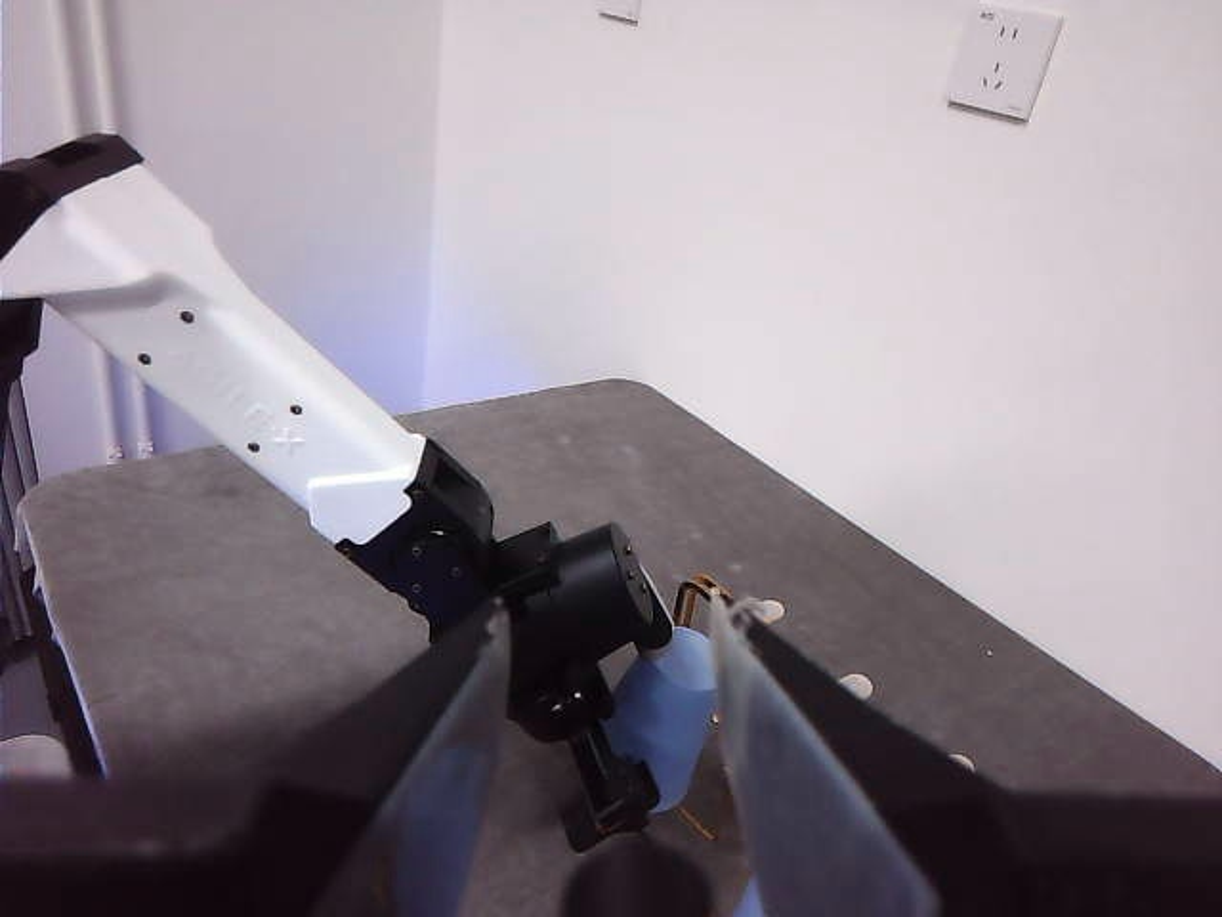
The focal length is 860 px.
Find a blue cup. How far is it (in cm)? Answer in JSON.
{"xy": [669, 688], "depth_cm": 48.6}
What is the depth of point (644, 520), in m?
0.928
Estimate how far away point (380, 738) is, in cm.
8.6
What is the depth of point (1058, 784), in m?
0.709
